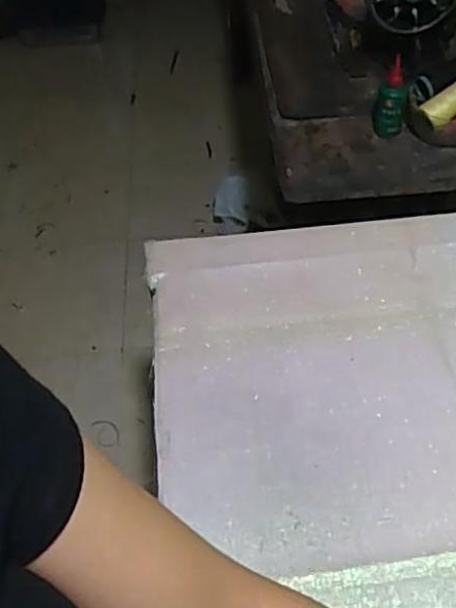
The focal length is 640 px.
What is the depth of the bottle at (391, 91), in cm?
91.9
